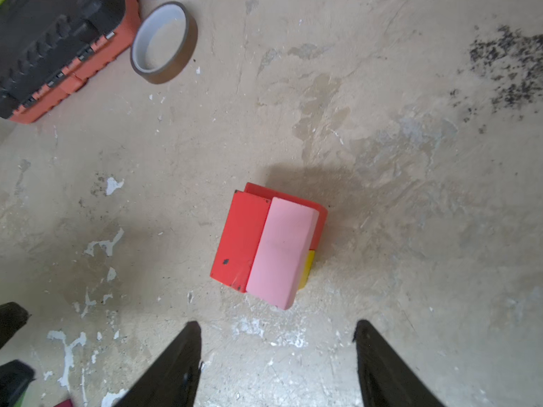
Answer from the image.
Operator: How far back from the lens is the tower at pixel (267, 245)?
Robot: About 15.3 cm.
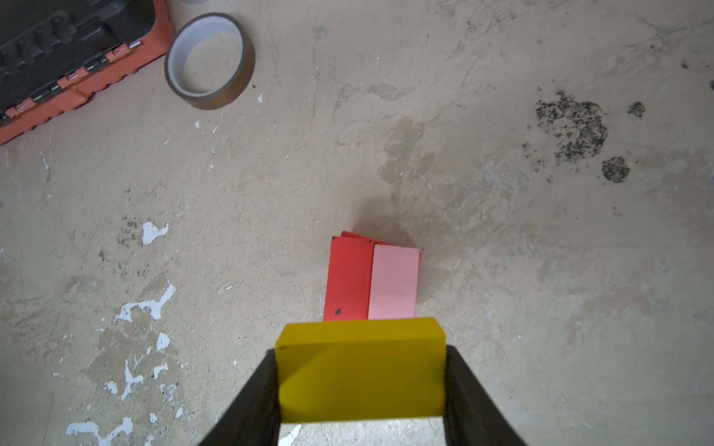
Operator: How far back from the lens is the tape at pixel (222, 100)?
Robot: About 25.0 cm.
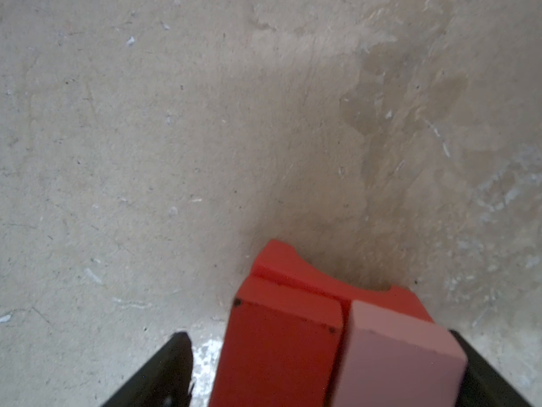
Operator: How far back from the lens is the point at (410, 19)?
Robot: About 10.6 cm.
